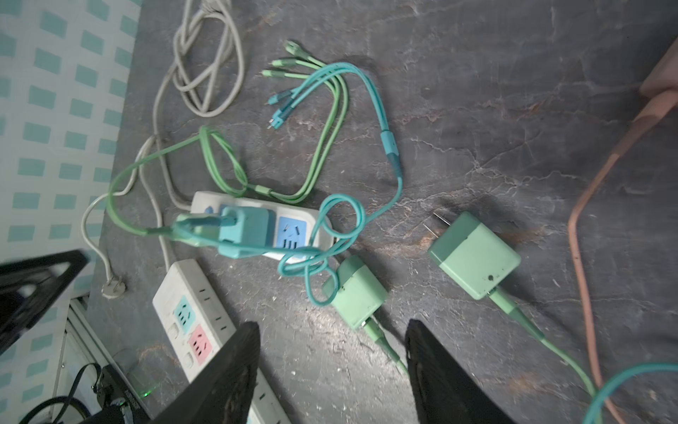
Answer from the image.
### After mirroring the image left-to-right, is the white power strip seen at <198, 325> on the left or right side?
right

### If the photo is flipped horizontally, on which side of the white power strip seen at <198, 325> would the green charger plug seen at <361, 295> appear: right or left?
left

